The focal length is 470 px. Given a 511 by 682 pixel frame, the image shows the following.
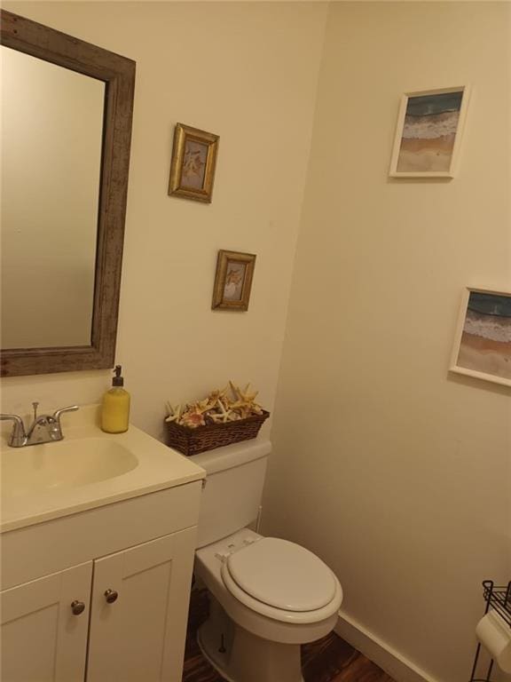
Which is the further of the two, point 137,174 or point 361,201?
point 361,201

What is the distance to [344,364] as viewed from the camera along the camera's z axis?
6.03ft

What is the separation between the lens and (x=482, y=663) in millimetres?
1516

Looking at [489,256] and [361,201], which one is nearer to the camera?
[489,256]

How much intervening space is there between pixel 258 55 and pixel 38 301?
1.14 m

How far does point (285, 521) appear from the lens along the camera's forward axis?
2.09 m

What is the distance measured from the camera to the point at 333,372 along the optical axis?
1.88 metres

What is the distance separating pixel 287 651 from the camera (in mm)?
1552

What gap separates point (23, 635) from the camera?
102 centimetres

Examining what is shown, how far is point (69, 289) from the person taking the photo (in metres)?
1.37

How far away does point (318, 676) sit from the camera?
1712 millimetres

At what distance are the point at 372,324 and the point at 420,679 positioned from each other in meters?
1.25

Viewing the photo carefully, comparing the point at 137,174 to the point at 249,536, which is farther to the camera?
the point at 249,536

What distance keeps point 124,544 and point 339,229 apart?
133 cm

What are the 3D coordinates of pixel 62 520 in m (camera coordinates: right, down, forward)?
(-0.42, 0.39, 1.02)

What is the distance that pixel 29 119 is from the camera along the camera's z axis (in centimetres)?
121

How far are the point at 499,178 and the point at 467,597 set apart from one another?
133 centimetres

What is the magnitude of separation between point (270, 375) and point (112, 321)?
812 millimetres

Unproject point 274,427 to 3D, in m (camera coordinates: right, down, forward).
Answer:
(0.09, 0.39, 2.12)

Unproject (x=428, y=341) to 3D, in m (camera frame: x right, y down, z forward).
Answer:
(0.59, 0.00, 1.60)

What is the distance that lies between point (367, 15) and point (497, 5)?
0.47m
